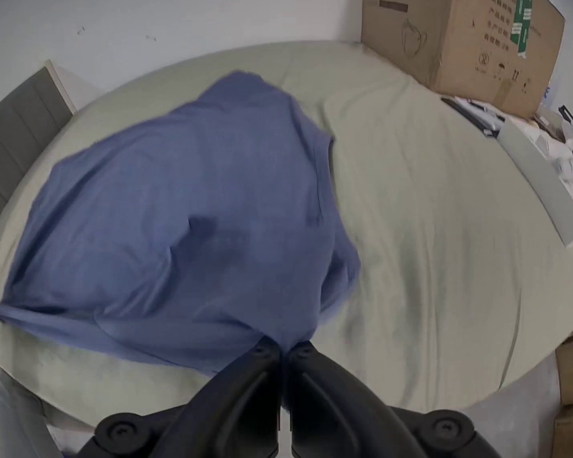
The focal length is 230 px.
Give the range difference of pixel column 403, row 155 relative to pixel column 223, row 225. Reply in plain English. 61 mm more distance.
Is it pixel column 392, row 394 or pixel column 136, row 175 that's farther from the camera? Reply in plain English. Probably pixel column 136, row 175.
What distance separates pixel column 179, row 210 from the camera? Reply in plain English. The camera is 243 mm from pixel column 179, row 210.
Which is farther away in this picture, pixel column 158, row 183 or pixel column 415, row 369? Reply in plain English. The farther one is pixel column 158, row 183.
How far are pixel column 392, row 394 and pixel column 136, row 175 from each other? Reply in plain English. They're about 402 mm apart.
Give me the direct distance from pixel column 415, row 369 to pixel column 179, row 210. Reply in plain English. My estimate is 289 mm.
